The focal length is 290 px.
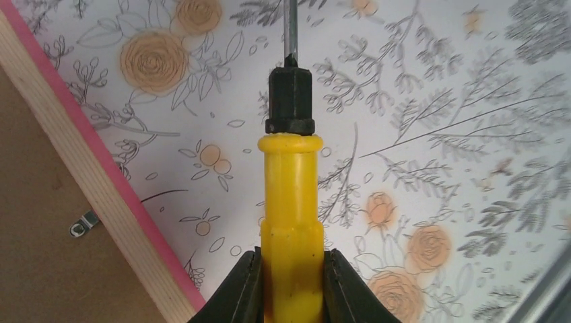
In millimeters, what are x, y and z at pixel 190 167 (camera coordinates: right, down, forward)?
(-56, 4, 169)

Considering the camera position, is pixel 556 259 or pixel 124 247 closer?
pixel 124 247

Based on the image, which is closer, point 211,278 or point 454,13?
point 211,278

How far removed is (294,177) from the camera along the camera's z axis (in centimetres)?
7.8

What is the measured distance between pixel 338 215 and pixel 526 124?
0.143 meters

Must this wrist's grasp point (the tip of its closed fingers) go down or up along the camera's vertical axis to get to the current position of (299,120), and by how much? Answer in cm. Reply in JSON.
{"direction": "up", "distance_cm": 4.5}

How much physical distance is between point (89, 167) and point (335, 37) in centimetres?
15.9

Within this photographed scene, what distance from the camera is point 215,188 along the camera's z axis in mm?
170

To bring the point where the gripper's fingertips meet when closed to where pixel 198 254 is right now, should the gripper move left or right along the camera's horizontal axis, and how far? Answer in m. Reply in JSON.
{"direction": "left", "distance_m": 0.052}

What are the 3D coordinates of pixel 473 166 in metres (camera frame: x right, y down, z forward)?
(0.121, 0.004, 0.187)

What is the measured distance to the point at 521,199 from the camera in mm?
189

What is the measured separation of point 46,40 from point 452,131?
9.92 inches

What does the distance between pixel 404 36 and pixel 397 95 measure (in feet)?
0.135

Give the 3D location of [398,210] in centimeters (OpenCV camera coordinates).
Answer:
(6.9, 3.1, 18.0)

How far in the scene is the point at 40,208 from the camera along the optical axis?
14.8 cm

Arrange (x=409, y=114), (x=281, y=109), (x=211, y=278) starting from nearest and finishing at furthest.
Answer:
(x=281, y=109) < (x=211, y=278) < (x=409, y=114)

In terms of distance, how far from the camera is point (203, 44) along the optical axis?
0.176m

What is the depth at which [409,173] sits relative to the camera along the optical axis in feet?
0.598

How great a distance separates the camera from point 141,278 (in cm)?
14.3

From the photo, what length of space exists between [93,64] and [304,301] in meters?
0.175

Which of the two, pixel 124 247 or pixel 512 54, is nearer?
pixel 124 247

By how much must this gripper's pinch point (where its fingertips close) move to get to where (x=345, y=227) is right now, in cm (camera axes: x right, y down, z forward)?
(3.4, 0.6, 8.0)

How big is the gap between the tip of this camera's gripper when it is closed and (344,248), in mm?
88

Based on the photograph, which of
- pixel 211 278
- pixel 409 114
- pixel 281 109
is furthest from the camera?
pixel 409 114

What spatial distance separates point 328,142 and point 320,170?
18 mm

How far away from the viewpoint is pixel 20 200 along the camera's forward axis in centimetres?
14.7

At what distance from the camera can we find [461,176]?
0.609 ft
